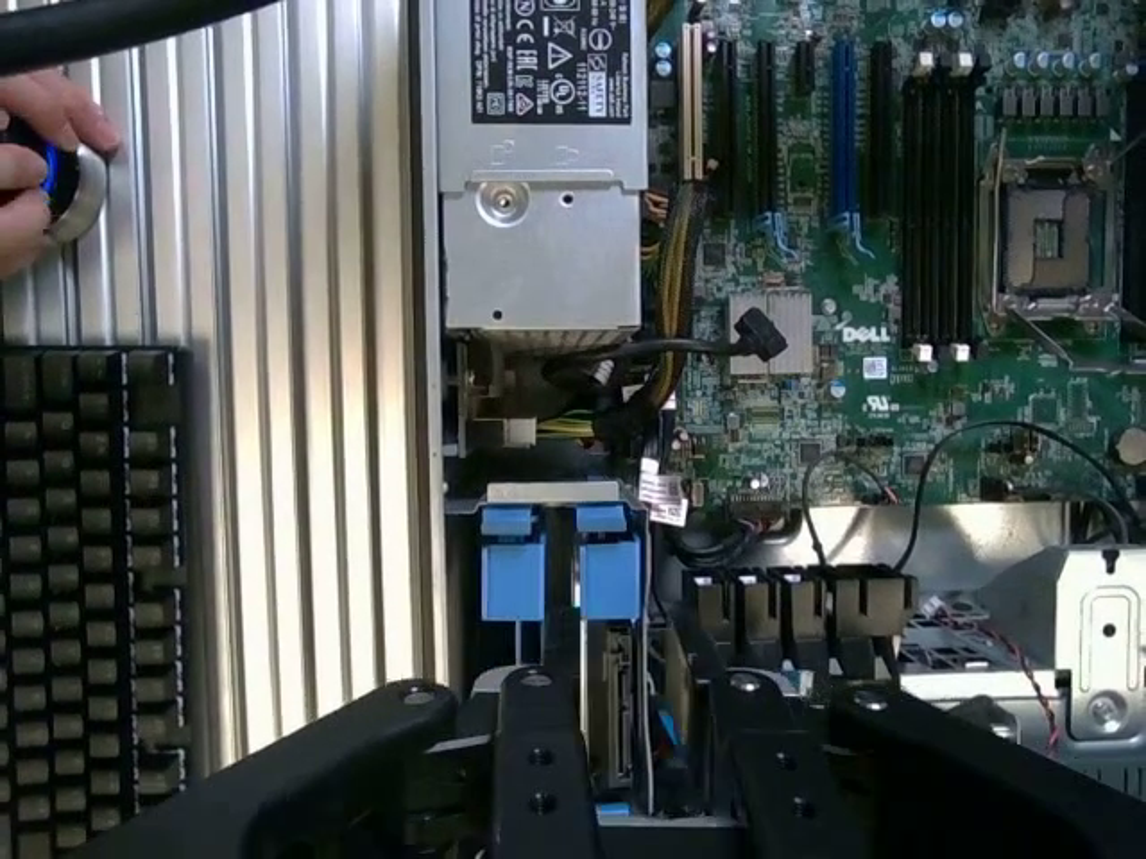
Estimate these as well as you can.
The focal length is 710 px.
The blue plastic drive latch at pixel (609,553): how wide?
2.2 cm
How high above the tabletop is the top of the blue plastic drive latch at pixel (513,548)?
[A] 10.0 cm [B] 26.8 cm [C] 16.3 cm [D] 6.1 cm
C
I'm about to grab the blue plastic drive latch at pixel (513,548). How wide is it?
2.1 cm
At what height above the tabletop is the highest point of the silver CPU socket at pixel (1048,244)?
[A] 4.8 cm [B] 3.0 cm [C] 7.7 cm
B
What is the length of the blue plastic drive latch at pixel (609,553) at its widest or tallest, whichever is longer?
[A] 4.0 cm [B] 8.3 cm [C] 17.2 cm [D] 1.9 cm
A
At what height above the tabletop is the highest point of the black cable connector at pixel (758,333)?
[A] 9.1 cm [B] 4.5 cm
A
